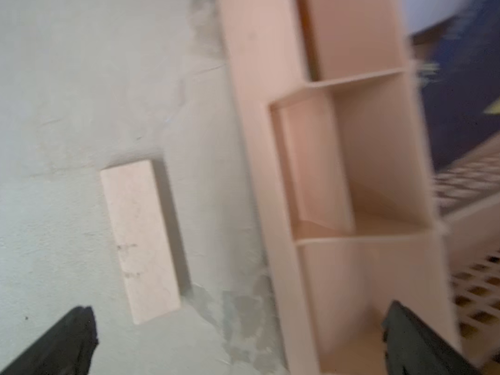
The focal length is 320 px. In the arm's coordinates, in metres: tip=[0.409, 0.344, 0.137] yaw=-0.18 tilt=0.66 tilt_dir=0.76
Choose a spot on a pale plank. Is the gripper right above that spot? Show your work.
Pale plank: at (142, 247)
Where the gripper would land: (168, 250)
Error right in the picture ≈ -0.016 m
Error up in the picture ≈ 0.002 m
Picture right, in the arm's axes = (cos(yaw), sin(yaw)) = (cos(-0.18), sin(-0.18)) = (0.984, -0.179)
Picture up, in the arm's axes = (-sin(yaw), cos(yaw)) = (0.179, 0.984)
Move = error right * picture right + error up * picture up = -0.016 * (0.984, -0.179) + 0.002 * (0.179, 0.984) = (-0.015, 0.005) m
Target = tip + move = (0.409, 0.344) + (-0.015, 0.005) = (0.394, 0.349) m
Length of the move = sqrt((-0.015)^2 + 0.005^2) = 0.016 m
Lined up (within 0.02 m)? 0.016 < 0.02, so yes
